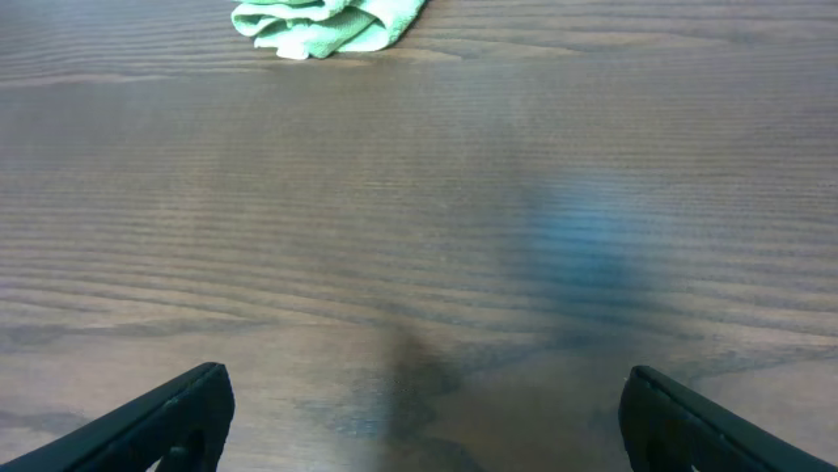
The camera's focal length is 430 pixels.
For a straight-on approach to the green cloth near (x=316, y=28), what lateral and vertical repositioning does the gripper need first?
a) right by 0.071m, down by 0.073m b) left by 0.071m, down by 0.073m c) left by 0.071m, up by 0.073m d) right by 0.071m, up by 0.073m
c)
How much approach distance remains between the fingertips and the green cloth near (x=316, y=28)?
a) 0.245m b) 0.490m
a)
